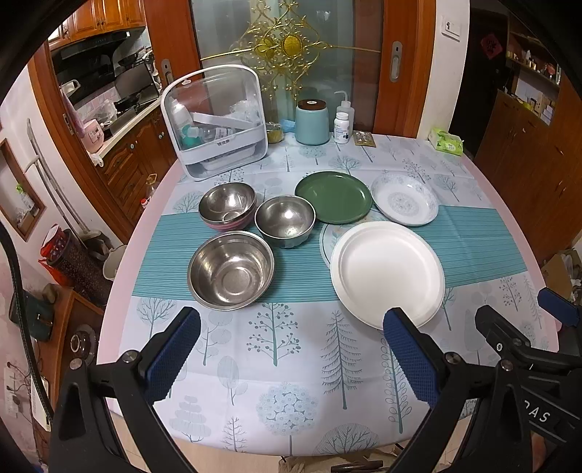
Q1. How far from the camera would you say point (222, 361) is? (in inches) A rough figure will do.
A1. 12 in.

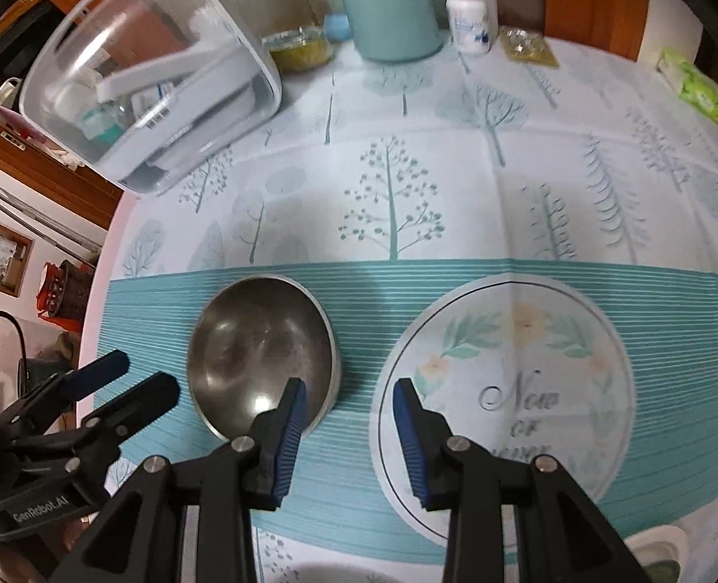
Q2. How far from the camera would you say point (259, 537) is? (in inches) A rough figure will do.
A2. 7 in.

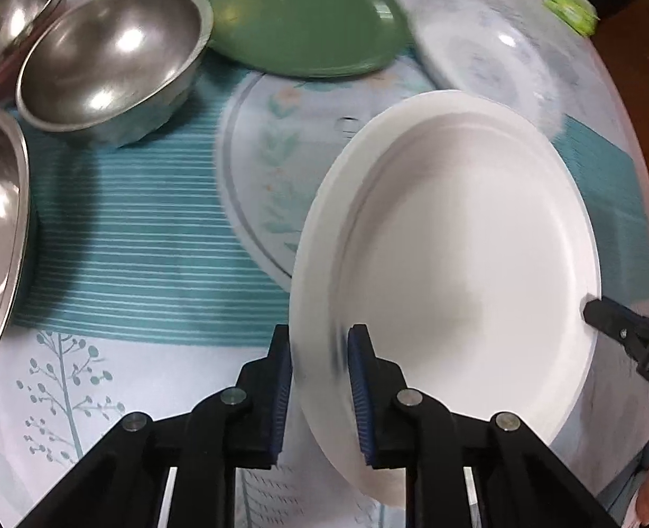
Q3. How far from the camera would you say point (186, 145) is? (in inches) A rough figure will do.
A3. 6 in.

